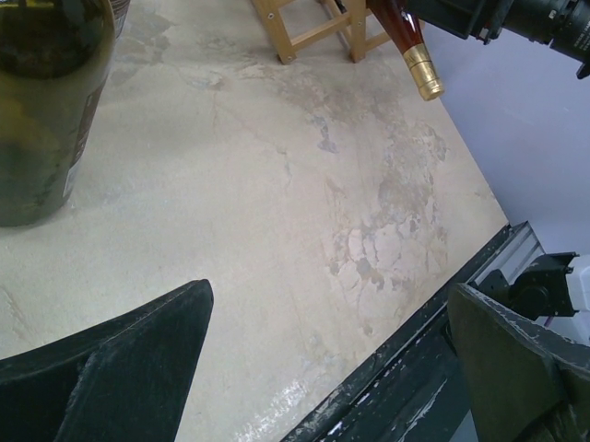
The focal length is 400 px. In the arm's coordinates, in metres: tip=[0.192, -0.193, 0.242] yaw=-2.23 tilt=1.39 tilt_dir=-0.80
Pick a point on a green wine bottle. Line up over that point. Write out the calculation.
Green wine bottle: pixel (32, 45)
Where the gripper would land: (159, 367)
Gap right in the picture ~ -0.119 m
Gap up in the picture ~ 0.088 m
Picture right, in the arm's axes = (cos(yaw), sin(yaw)) = (cos(-2.23), sin(-2.23)) = (-0.612, -0.790)
Picture up, in the arm's axes = (-sin(yaw), cos(yaw)) = (0.790, -0.612)
Move = gap right * picture right + gap up * picture up = -0.119 * (-0.612, -0.790) + 0.088 * (0.790, -0.612) = (0.142, 0.040) m
New position = tip + move = (0.192, -0.193) + (0.142, 0.040) = (0.334, -0.153) m
Distance to move = sqrt(0.142**2 + 0.040**2) = 0.148 m
Lined up to begin with (within 0.02 m)? 0.148 >= 0.02, so no
